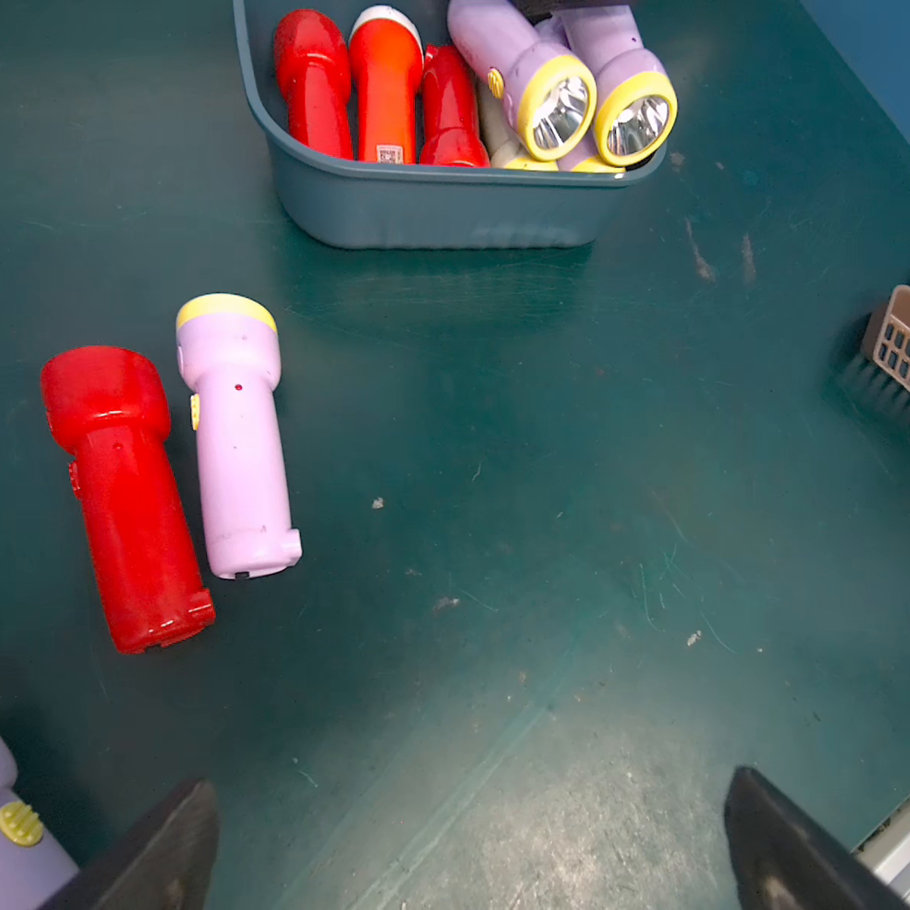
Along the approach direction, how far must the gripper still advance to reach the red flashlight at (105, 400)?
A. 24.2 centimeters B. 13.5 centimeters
B. 13.5 centimeters

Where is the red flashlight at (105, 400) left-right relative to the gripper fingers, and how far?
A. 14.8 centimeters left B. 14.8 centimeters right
A. 14.8 centimeters left

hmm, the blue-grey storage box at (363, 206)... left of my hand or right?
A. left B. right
A. left

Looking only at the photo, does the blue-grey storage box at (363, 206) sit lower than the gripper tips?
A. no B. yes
A. no

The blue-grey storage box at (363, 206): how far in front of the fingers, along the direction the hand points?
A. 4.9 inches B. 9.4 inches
B. 9.4 inches

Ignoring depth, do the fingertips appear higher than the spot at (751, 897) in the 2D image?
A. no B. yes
B. yes

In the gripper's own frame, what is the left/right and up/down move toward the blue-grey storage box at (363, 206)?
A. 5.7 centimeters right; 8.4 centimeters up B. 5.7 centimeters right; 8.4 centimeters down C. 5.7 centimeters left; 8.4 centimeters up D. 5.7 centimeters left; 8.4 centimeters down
C. 5.7 centimeters left; 8.4 centimeters up

